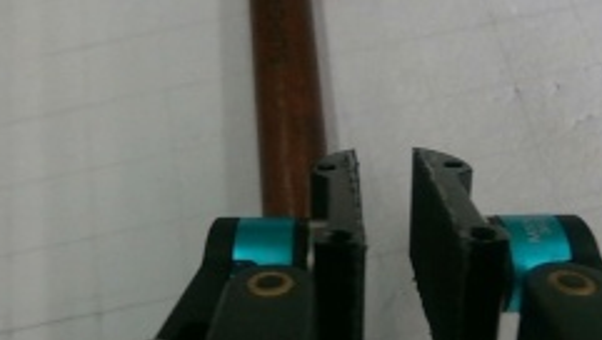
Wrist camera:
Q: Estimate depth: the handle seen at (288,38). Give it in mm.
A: Approx. 144 mm.
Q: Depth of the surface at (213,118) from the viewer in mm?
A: Approx. 154 mm.
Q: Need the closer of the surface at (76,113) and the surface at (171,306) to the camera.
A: The surface at (171,306).
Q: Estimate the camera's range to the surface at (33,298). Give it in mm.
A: Approx. 143 mm.
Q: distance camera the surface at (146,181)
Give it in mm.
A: Approx. 150 mm.
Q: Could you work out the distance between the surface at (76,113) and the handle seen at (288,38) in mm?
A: Approx. 66 mm.
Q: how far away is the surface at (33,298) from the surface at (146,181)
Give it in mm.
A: Approx. 41 mm.
